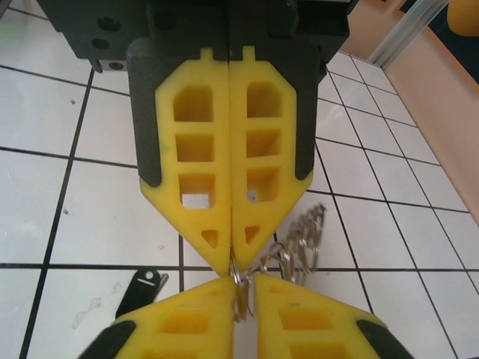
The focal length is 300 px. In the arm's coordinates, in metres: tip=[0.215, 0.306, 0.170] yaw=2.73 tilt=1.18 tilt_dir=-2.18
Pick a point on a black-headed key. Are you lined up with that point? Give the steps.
Black-headed key: pixel (141, 290)
Going straight down, the gripper lands: below the picture
Offset right in the picture ≈ -0.015 m
Offset up in the picture ≈ 0.047 m
Picture right, in the arm's axes = (cos(yaw), sin(yaw)) = (cos(2.73), sin(2.73)) = (-0.916, 0.400)
Picture up, in the arm's axes = (-sin(yaw), cos(yaw)) = (-0.400, -0.916)
Move = offset right · picture right + offset up · picture up = -0.015 · (-0.916, 0.400) + 0.047 · (-0.400, -0.916) = (-0.005, -0.049) m
Goal = tip + move = (0.215, 0.306) + (-0.005, -0.049) = (0.210, 0.257) m
Distance to move = √((-0.005)² + (-0.049)²) = 0.049 m
Lined up (within 0.02 m)? 0.049 ≥ 0.02, so no
